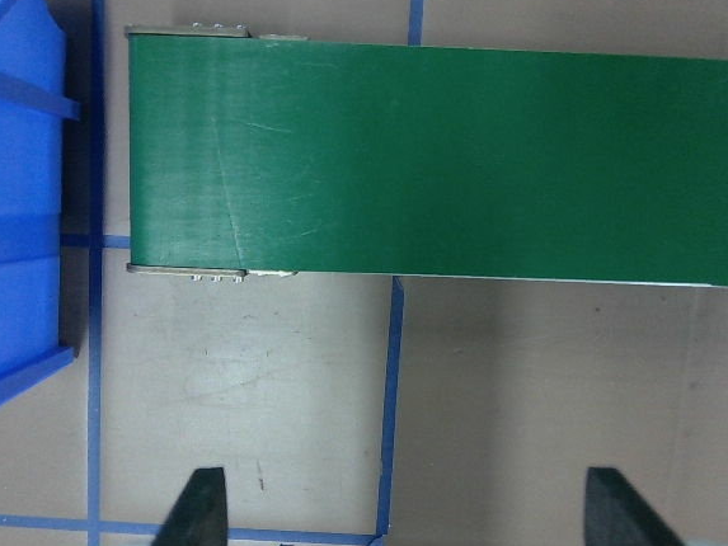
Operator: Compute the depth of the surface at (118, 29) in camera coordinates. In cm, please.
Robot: 44.3 cm
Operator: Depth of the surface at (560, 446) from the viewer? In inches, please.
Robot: 19.1 in
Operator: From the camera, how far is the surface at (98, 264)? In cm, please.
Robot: 46.4 cm
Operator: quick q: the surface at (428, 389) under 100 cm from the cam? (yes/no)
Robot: Yes
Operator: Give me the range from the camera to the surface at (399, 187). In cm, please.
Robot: 39.1 cm
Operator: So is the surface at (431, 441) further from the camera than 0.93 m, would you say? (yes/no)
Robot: No
